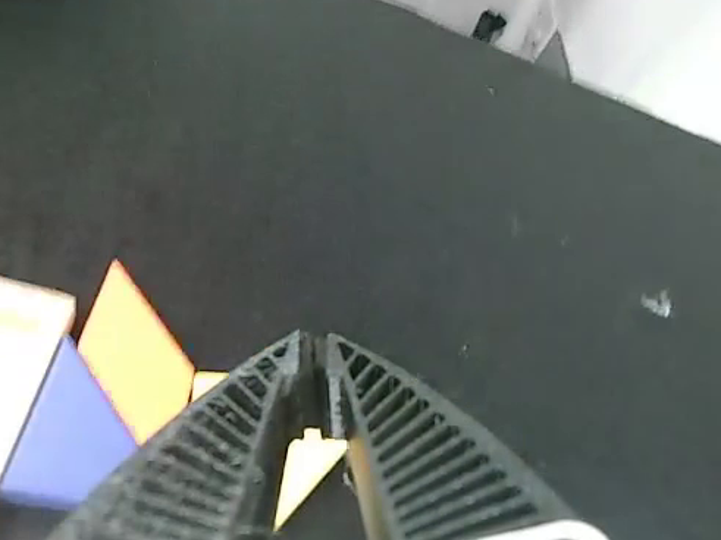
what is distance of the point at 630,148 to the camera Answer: 41.2 centimetres
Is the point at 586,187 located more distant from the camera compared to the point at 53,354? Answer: yes
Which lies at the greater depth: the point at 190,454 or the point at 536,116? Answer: the point at 536,116
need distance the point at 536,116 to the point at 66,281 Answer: 28.2 centimetres
